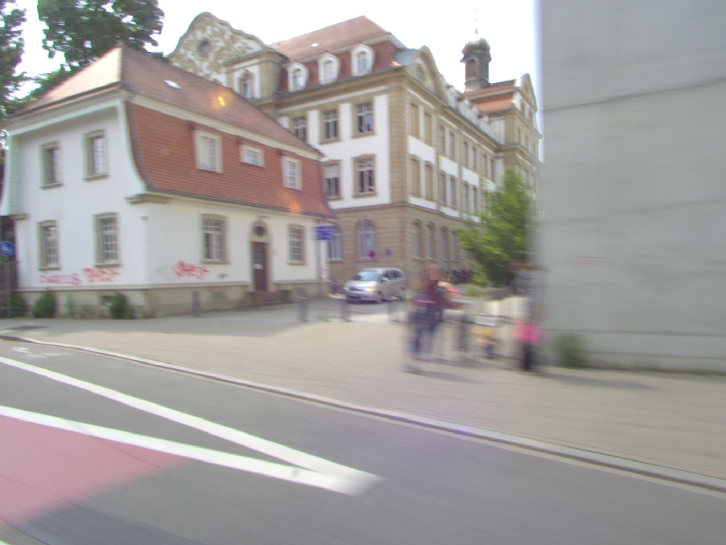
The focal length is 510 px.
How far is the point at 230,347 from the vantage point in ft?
36.5

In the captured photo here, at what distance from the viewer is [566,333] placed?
7777 mm

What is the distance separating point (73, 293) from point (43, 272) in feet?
8.20

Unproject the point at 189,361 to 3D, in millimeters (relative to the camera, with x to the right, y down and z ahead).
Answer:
(-3374, 1659, 9887)

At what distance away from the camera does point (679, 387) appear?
6317 mm

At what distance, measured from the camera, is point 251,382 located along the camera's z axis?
7.95m

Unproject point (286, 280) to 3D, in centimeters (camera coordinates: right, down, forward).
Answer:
(-372, 36, 2486)

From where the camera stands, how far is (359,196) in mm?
38742

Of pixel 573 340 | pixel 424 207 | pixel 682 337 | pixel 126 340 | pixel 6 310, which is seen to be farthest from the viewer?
pixel 424 207

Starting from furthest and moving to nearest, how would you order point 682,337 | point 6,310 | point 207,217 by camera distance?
point 6,310
point 207,217
point 682,337

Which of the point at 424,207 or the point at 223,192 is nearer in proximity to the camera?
the point at 223,192

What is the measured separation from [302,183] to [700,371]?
22.2m

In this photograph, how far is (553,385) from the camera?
6.73 m

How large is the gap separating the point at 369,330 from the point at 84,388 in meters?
6.44

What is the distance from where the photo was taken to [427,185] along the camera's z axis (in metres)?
41.4

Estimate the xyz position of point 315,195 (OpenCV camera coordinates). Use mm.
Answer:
(-2559, -3973, 27589)

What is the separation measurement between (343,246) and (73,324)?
2413cm

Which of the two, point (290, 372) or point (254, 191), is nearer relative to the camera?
point (290, 372)

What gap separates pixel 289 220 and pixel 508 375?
19.3 metres

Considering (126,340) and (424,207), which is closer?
(126,340)

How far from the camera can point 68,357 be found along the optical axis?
10.8 meters

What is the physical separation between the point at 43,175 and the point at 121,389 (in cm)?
1818

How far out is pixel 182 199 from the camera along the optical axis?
1979 centimetres
